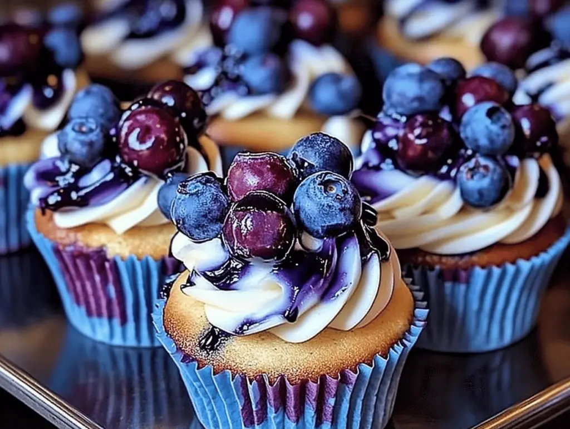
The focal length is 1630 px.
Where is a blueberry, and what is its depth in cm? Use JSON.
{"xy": [200, 207], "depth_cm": 41.7}
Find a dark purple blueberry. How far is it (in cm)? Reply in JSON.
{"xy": [151, 138], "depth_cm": 46.3}
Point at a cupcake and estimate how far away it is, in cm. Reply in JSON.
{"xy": [116, 204], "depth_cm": 47.9}
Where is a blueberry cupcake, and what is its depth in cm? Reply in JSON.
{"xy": [286, 295], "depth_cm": 41.9}
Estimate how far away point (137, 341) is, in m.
0.50
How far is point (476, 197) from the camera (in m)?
0.47
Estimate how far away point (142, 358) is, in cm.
49.0
